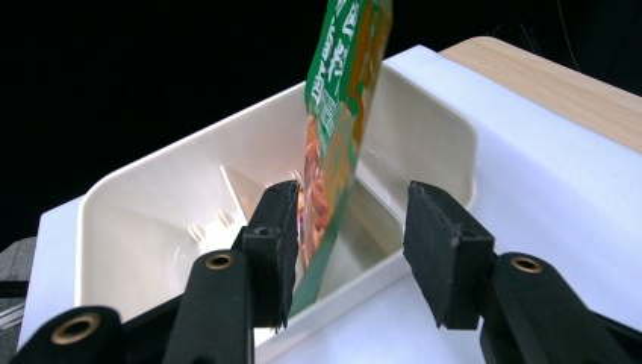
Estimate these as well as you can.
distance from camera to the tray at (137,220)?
Estimated at 24.5 cm.
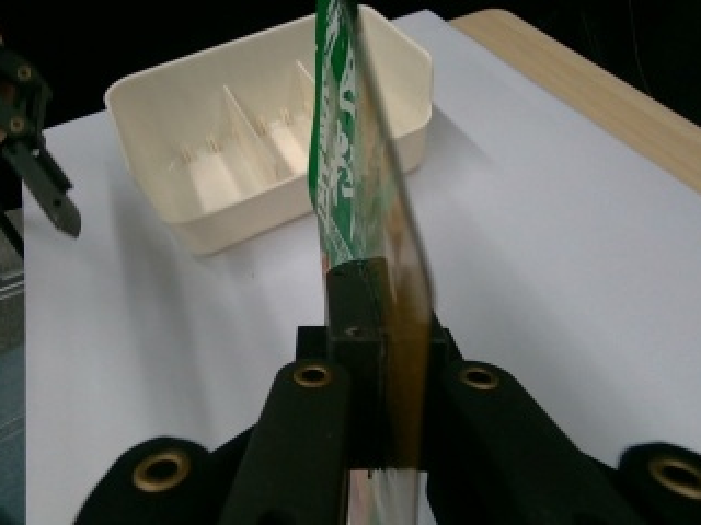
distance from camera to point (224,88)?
Estimated at 40.9 cm.
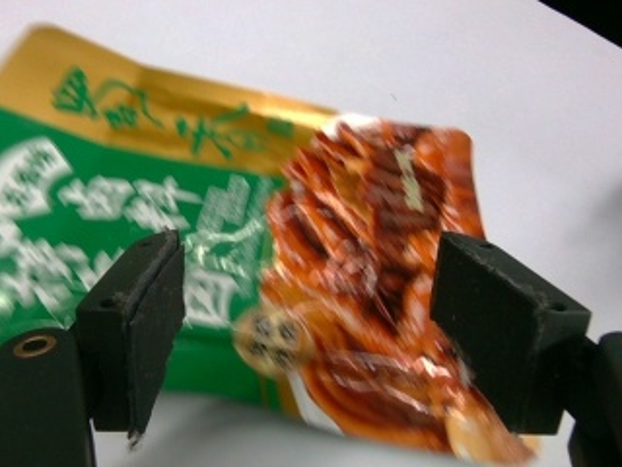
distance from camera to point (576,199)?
Estimated at 25.0 cm.
